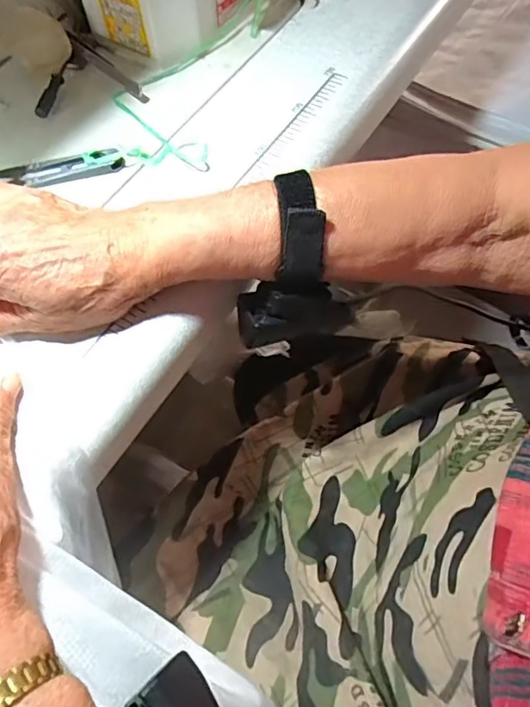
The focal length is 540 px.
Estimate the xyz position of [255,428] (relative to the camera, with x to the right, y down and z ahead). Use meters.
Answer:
(-0.008, 0.066, 0.479)

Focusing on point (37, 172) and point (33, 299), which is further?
point (37, 172)

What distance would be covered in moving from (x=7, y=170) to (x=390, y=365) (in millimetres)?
339

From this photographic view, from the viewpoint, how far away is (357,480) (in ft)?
1.487

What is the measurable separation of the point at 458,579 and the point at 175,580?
238mm

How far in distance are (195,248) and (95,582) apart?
186 millimetres

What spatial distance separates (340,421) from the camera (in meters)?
0.480

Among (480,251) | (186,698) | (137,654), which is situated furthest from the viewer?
(480,251)

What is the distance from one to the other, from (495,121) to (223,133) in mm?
373

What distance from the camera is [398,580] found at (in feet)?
1.155

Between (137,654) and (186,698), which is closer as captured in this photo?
(186,698)

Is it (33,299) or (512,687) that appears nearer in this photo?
(512,687)

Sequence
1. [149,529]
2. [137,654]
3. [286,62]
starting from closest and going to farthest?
[137,654], [286,62], [149,529]

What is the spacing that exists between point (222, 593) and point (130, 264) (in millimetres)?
285

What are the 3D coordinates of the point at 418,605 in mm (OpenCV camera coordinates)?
(91, 149, 327)

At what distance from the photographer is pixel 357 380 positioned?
47.3 centimetres

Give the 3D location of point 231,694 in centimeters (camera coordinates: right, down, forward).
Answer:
(-1.9, 19.0, 30.8)

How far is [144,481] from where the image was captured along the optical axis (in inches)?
31.72

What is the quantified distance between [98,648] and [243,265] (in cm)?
20.7

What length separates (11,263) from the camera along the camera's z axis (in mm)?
276

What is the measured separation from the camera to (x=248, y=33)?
428 mm

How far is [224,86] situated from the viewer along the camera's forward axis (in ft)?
1.334

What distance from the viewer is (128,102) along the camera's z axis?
0.396m
